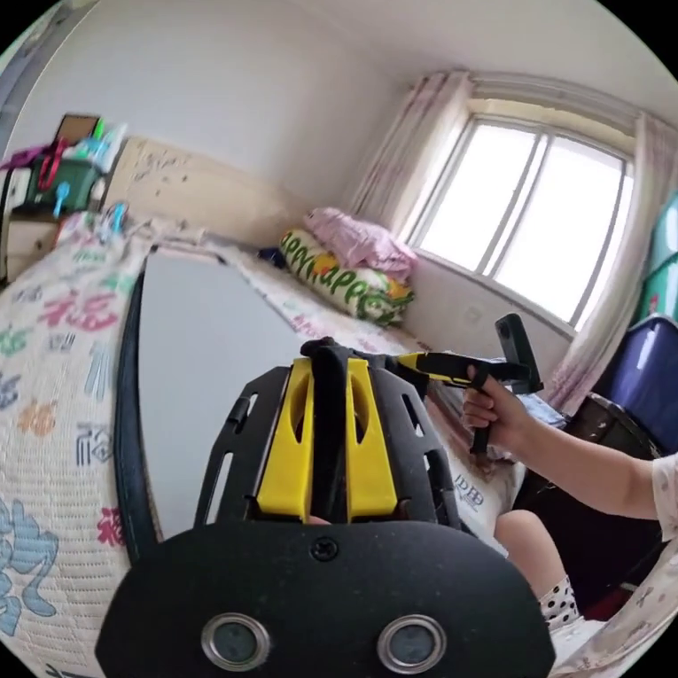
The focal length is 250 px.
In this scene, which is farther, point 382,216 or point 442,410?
point 382,216

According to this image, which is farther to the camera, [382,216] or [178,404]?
[382,216]

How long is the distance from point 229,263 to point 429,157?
2079 mm

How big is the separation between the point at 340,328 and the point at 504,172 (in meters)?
2.212

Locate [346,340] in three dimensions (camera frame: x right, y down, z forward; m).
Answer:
(0.040, 0.008, 1.236)

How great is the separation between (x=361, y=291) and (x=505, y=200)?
165.5 centimetres

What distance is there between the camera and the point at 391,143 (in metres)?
2.197

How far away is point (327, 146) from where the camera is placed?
7.617 ft

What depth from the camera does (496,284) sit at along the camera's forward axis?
1780 millimetres

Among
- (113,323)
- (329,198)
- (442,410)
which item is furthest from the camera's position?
(329,198)

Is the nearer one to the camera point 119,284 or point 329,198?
point 119,284

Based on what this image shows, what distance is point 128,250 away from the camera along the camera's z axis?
1006 mm

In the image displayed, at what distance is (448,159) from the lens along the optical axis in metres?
2.080

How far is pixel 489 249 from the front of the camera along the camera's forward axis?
1.873 metres

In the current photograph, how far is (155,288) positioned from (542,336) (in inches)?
86.18

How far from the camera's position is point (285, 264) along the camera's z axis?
2.235 meters

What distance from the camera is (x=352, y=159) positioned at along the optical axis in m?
2.553

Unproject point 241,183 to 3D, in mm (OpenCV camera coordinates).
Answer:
(-929, -1532, 2055)

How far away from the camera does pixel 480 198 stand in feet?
6.415

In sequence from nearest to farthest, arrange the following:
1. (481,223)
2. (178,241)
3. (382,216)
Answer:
(178,241)
(481,223)
(382,216)

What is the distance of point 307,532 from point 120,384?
53.7 centimetres

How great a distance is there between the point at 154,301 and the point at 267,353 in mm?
428

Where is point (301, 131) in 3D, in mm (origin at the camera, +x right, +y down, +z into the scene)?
(-365, -2183, 2084)
